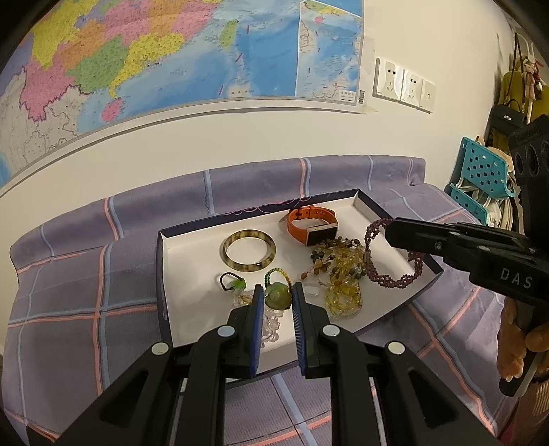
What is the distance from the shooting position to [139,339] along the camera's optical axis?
15.4 centimetres

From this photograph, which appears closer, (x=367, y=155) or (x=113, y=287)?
(x=113, y=287)

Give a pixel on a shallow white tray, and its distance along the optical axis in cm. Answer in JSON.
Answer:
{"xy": [177, 275], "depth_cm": 21.9}

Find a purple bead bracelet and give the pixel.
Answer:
[390, 272]

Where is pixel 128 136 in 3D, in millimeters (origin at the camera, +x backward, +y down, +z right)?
(-242, -131, -212)

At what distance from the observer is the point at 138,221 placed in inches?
11.55

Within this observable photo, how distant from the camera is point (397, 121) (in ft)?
1.338

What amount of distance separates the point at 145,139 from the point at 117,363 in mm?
290

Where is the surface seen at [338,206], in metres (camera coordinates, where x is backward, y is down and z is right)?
(-0.327, -0.027, 0.101)

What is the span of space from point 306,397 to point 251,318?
11.3cm

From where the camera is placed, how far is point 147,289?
0.200 m

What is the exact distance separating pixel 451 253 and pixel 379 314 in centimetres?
12.2

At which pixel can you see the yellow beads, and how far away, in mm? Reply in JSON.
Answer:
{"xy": [342, 272], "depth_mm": 219}

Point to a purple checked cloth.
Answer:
[83,275]

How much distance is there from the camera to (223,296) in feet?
0.666

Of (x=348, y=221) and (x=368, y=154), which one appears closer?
(x=348, y=221)

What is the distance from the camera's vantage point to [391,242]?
0.133 m

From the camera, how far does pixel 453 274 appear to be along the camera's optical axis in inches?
8.86

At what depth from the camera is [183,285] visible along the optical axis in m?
0.210

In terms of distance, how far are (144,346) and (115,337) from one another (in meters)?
0.038

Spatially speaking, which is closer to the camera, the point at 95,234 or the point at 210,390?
the point at 210,390

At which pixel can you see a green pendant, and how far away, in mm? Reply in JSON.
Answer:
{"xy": [277, 295], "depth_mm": 124}
